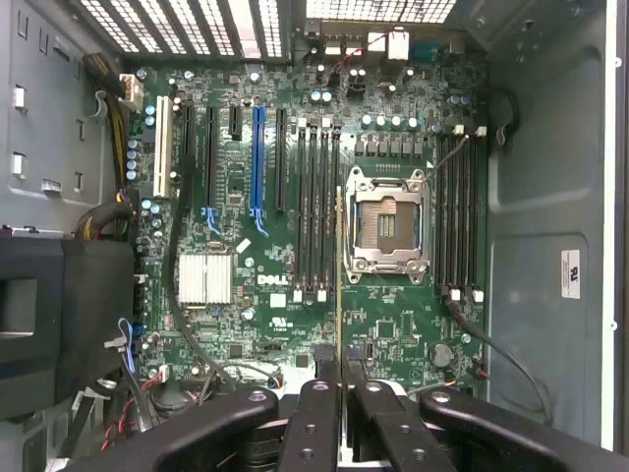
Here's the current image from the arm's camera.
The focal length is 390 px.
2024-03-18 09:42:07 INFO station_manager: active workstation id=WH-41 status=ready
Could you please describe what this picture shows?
The picture looks down into an open desktop computer case with a green Dell motherboard, while a black gripper reaches in from the bottom edge holding a thin strip-like board.
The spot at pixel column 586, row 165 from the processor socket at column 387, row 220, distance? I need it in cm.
15.5
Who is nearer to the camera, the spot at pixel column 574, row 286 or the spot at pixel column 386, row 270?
spot at pixel column 574, row 286
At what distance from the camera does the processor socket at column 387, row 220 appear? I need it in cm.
34.9
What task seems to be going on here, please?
Installing or removing a computer part
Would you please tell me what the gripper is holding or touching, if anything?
It is holding a thin, long board seen edge-on, which looks like a memory module.
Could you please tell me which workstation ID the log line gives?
The workstation ID in the log line is WH-41.
